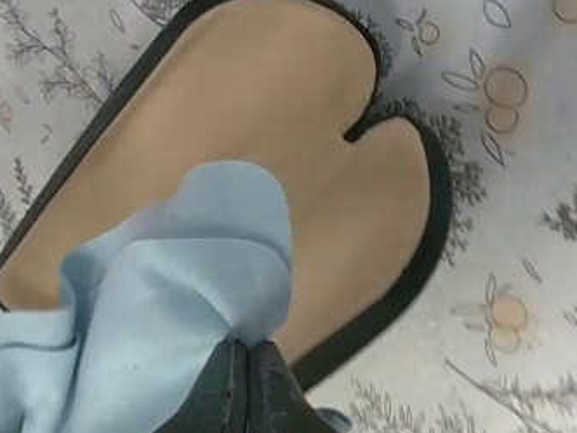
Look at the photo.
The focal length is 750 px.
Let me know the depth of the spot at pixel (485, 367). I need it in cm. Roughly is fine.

21 centimetres

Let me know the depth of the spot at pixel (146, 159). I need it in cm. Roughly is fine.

20 centimetres

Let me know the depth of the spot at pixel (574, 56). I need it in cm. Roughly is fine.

18 centimetres

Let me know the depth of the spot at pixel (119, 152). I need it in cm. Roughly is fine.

20 centimetres

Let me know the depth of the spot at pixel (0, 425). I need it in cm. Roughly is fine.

19 centimetres

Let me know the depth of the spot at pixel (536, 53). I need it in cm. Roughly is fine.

19 centimetres

